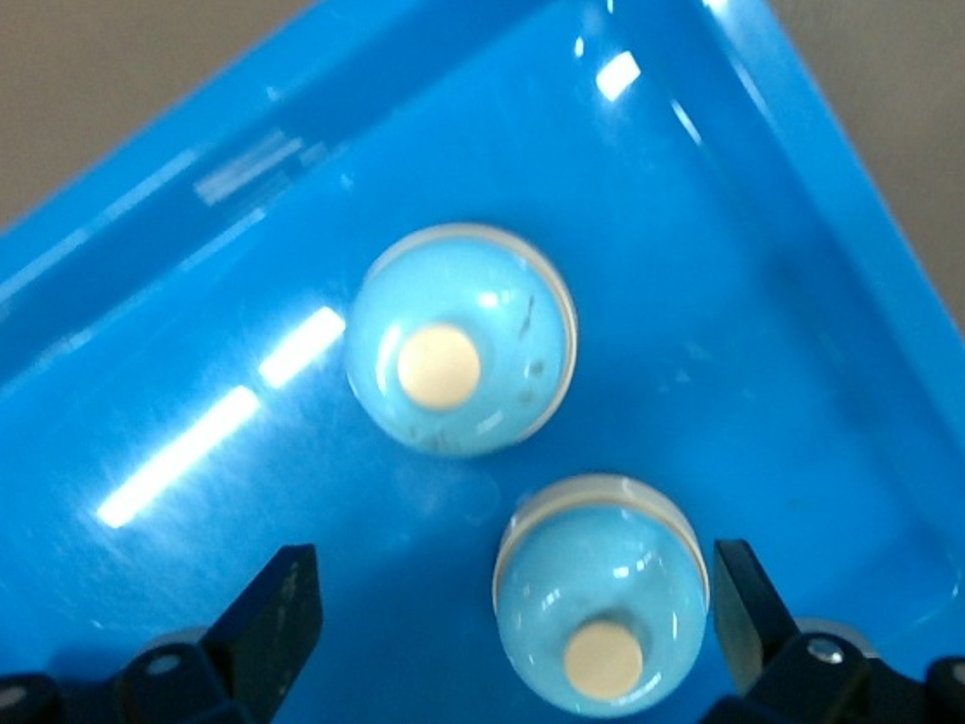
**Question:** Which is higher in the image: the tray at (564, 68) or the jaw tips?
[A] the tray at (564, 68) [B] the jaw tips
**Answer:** [A]

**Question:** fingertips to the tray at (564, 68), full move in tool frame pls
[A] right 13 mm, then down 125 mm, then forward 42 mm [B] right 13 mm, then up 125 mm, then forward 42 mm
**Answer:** [B]

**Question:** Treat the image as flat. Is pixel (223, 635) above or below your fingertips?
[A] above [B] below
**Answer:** [B]

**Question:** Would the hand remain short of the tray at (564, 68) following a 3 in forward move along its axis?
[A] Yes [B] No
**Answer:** [B]

